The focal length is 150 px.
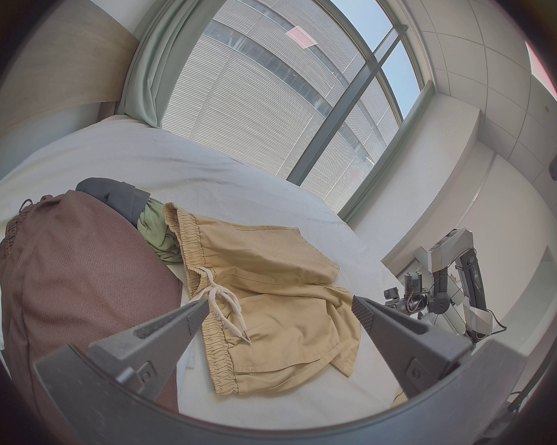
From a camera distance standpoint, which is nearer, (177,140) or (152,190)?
(152,190)

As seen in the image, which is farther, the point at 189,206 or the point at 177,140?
the point at 177,140

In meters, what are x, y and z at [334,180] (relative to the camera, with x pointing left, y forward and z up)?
(-0.678, 1.787, 0.521)

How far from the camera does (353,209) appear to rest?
2.06 meters

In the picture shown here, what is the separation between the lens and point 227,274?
0.24 meters

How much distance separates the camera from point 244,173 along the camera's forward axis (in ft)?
2.82

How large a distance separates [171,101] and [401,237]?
264.4cm

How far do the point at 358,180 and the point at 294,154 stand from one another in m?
1.09

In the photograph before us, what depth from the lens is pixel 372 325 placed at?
0.212 feet

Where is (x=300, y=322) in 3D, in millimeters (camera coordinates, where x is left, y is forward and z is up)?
(-42, 264, -195)

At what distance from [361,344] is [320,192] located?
1705mm

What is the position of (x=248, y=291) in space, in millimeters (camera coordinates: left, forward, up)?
(55, 262, -126)

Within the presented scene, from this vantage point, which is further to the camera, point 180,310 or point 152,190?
point 152,190

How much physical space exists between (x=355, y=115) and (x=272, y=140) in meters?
0.98

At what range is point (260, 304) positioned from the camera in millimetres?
256

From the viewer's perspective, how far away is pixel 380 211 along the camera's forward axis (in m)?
1.86

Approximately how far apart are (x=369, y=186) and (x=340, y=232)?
134.4 cm

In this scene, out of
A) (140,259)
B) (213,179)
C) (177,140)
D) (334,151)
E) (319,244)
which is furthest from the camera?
(334,151)

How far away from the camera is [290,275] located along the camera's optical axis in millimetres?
308

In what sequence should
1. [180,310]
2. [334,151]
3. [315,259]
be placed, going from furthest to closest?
[334,151]
[315,259]
[180,310]

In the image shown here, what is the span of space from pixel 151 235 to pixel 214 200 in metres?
0.26

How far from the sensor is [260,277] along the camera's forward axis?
278 mm

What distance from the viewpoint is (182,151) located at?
621mm
